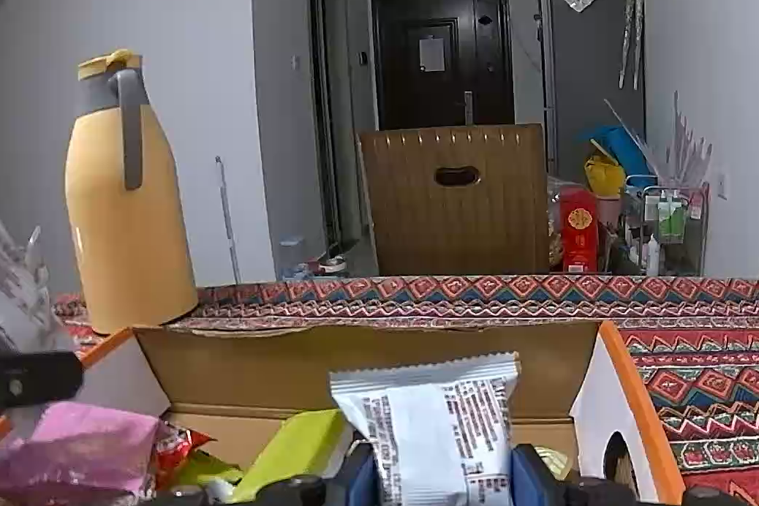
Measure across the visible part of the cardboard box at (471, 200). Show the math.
Physical size ≈ 37.4 cm
Edges: (370, 205), (546, 198)
Size in the image = sqrt((546 - 370)^2 + (205 - 198)^2) = 176 px
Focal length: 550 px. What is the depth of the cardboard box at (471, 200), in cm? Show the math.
Depth = focal length * physical size / size in the image = 550 * 37.4 / 176 = 116.9 cm
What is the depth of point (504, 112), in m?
4.464
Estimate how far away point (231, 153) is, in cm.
259.6
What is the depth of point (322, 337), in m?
0.333
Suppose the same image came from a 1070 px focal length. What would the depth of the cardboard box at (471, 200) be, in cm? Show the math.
Depth = focal length * physical size / size in the image = 1070 * 37.4 / 176 = 227.4 cm
